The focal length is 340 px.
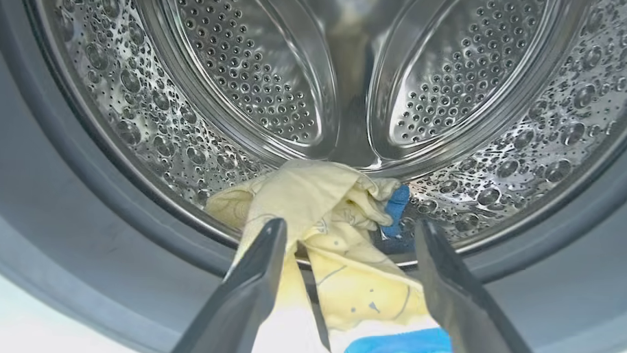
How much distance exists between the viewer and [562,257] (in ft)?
0.493

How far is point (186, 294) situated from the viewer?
0.213m

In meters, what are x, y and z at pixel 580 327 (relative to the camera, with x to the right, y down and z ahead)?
(0.114, 0.065, 0.131)

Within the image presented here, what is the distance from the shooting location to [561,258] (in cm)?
15.1

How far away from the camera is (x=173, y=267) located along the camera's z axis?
0.744 feet

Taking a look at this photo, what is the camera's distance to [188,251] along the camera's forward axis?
24.0 centimetres

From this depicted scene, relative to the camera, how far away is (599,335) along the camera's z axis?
12.5cm

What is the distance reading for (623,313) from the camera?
4.64 inches

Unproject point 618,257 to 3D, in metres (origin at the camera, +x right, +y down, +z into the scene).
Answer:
(0.125, 0.034, 0.123)

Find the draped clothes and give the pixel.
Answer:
[322, 201]

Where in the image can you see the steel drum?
(240, 64)

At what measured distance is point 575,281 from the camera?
139 millimetres
